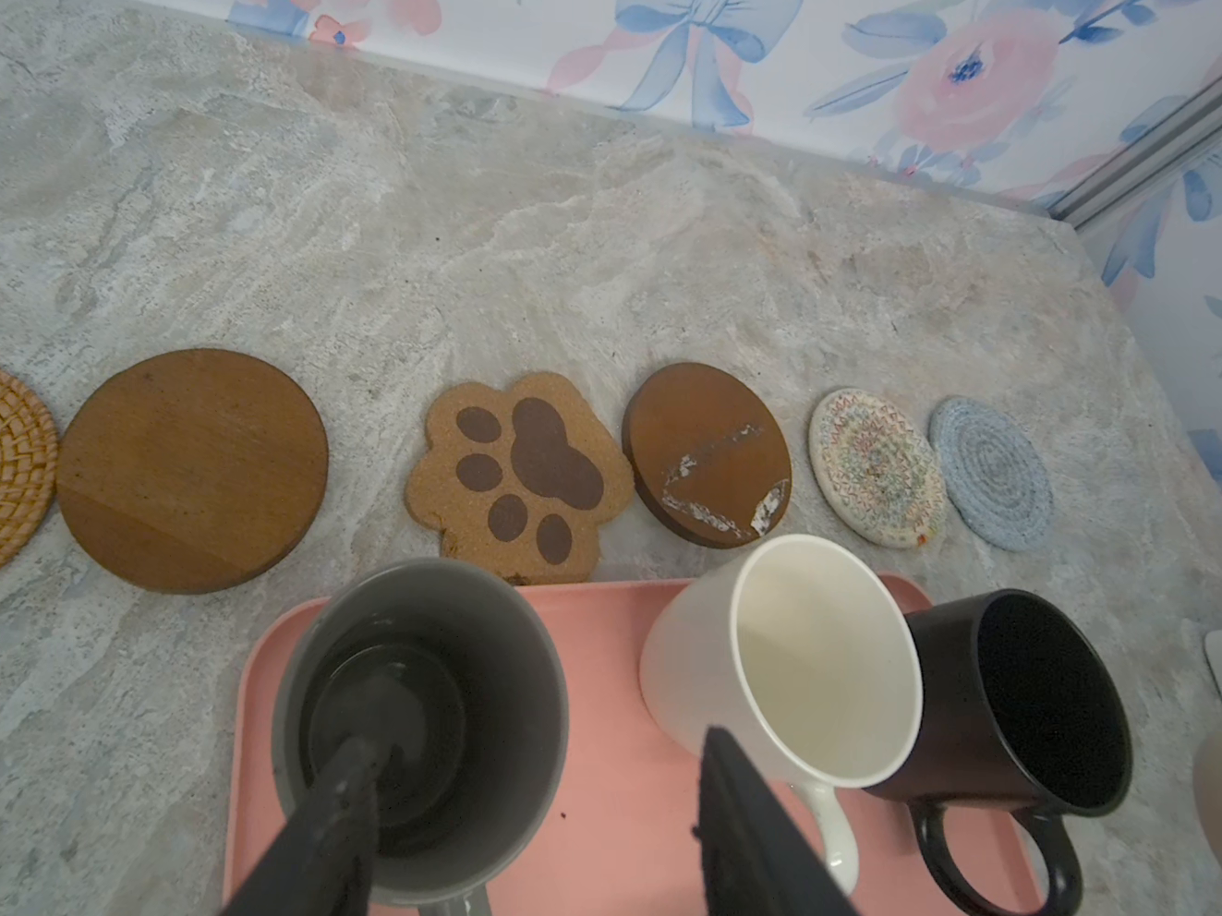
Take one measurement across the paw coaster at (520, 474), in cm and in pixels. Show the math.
Actual size ≈ 10.9 cm
Edge pixels: (427, 436), (621, 512)
Apparent size = sqrt((621 - 427)^2 + (512 - 436)^2) = 208 px
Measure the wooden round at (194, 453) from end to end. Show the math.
Actual size ≈ 10.5 cm
Edge pixels: (177, 592), (208, 349)
Apparent size = sqrt((208 - 177)^2 + (592 - 349)^2) = 245 px
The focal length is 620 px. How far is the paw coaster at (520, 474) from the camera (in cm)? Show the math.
Distance = focal length * actual size / apparent size = 620 * 10.9 / 208 = 32.5 cm
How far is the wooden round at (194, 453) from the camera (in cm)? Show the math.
Distance = focal length * actual size / apparent size = 620 * 10.5 / 245 = 26.6 cm
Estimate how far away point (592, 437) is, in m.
0.345
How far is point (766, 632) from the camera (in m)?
0.282
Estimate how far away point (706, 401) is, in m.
0.373
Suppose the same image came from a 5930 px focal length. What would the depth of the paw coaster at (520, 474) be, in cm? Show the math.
Distance = focal length * actual size / apparent size = 5930 * 10.9 / 208 = 310.8 cm
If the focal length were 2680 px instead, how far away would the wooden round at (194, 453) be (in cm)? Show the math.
Distance = focal length * actual size / apparent size = 2680 * 10.5 / 245 = 114.9 cm
